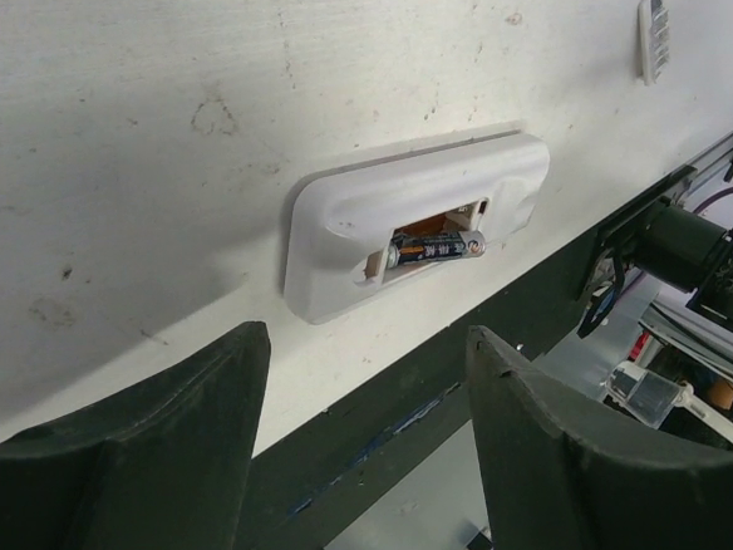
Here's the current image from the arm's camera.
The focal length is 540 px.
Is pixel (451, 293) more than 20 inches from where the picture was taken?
no
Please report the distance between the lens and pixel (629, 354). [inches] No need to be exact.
Approximately 37 inches.
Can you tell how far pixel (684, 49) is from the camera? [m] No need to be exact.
Maybe 0.33 metres.
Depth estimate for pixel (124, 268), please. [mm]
Around 135 millimetres.
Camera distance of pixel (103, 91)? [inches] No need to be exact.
Maybe 4 inches.
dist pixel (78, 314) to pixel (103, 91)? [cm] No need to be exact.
About 5 centimetres, straight-line.
